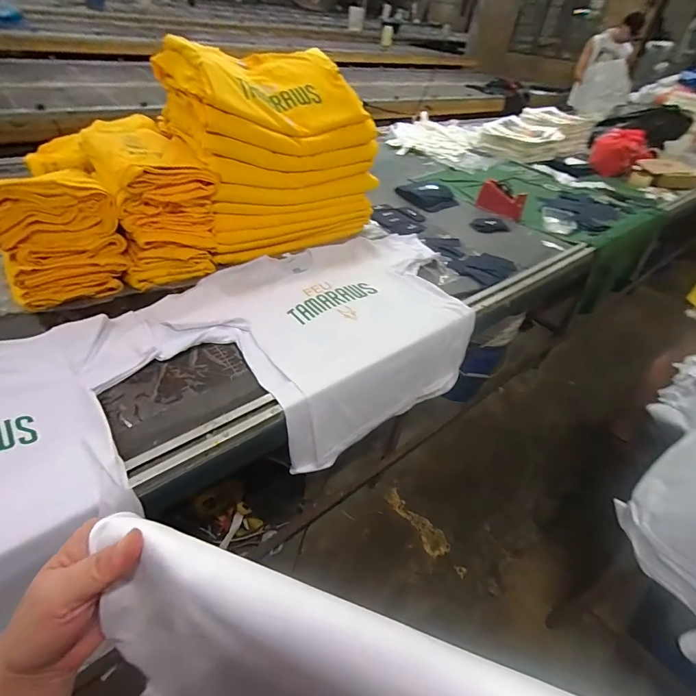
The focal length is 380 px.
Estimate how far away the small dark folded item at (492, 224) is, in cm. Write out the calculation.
Edge pixels: (471, 227), (506, 223)
Real size ≈ 14.0 cm
Size in the image = √((506 − 471)² + (227 − 223)²) = 35 px
Depth = focal length × real size ÷ size in the image = 380 × 14.0 ÷ 35 = 152.0 cm
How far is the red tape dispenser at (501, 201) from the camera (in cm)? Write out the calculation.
Edge pixels: (478, 192), (523, 209)
Real size ≈ 20.4 cm
Size in the image = √((523 − 478)² + (209 − 192)²) = 48 px
Depth = focal length × real size ÷ size in the image = 380 × 20.4 ÷ 48 = 161.5 cm
